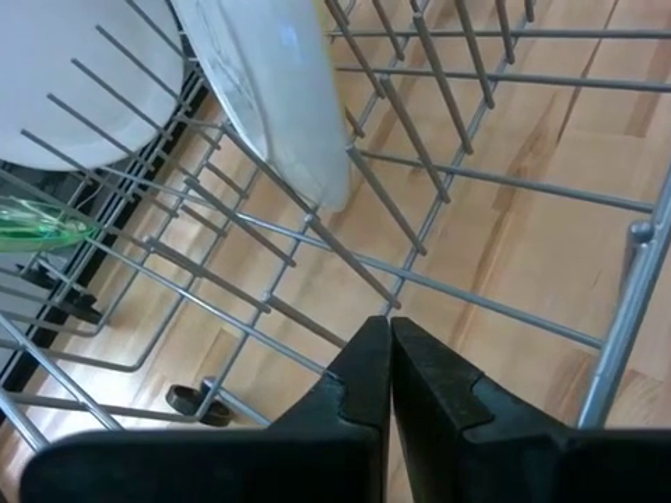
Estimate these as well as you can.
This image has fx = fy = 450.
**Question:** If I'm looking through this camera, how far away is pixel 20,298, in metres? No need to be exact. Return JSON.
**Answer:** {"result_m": 0.43}

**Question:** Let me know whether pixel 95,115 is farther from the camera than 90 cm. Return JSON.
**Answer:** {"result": false}

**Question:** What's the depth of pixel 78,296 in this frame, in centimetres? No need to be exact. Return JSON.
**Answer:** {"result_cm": 40}

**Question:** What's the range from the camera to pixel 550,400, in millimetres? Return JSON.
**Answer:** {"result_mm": 219}

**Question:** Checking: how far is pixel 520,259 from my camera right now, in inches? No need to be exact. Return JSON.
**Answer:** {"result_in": 10}

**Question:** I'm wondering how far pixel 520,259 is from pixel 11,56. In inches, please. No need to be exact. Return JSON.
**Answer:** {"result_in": 16}

